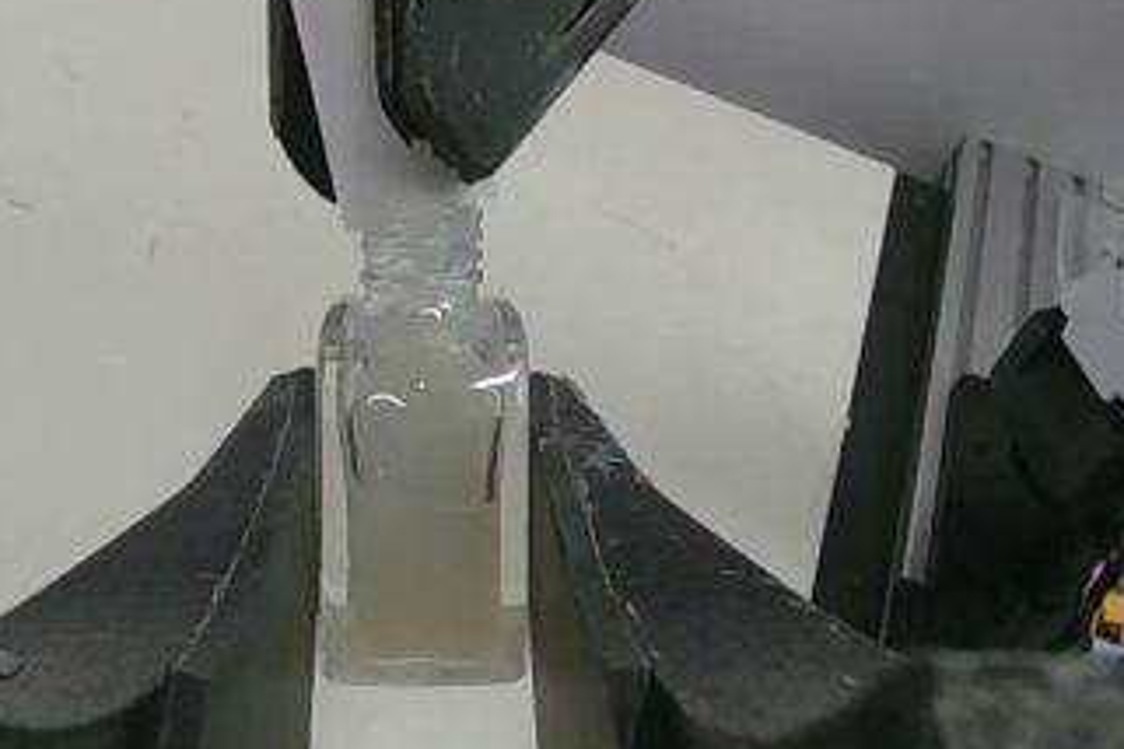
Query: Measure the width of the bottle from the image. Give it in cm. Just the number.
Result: 1.8
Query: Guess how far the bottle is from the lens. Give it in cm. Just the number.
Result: 12.5
